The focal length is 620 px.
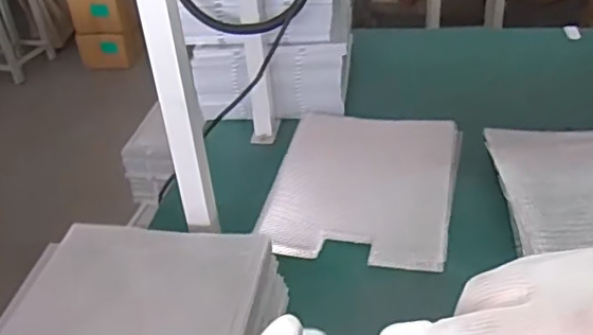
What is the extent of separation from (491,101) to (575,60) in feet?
0.66

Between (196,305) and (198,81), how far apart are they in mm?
505

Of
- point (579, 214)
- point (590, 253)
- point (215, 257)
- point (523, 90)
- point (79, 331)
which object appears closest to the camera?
point (590, 253)

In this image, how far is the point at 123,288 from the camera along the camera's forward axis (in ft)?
2.19

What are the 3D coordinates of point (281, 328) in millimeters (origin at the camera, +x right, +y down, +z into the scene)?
(-7, 70, 269)

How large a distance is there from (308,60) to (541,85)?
603mm

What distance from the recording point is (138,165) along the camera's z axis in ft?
5.07

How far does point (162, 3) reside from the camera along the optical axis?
0.60 metres

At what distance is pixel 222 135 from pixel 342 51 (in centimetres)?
24.4

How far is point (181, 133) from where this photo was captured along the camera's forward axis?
2.214 feet

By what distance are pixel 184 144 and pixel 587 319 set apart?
52.3 cm

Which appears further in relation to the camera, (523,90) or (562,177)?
(523,90)

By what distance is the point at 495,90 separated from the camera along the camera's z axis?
1.41 meters

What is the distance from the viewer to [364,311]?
730 millimetres

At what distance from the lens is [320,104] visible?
106.9 cm

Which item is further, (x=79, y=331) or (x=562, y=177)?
(x=562, y=177)

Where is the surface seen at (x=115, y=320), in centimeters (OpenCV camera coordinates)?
(-18.5, 15.6, 63.4)

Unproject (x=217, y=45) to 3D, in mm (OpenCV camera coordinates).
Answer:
(-130, -201, 1020)

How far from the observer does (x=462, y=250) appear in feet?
2.60

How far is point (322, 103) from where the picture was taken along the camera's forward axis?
3.496ft

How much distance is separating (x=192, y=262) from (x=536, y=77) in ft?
3.18

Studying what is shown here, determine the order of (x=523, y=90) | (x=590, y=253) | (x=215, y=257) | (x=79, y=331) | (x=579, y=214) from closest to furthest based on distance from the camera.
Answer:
(x=590, y=253) < (x=79, y=331) < (x=215, y=257) < (x=579, y=214) < (x=523, y=90)
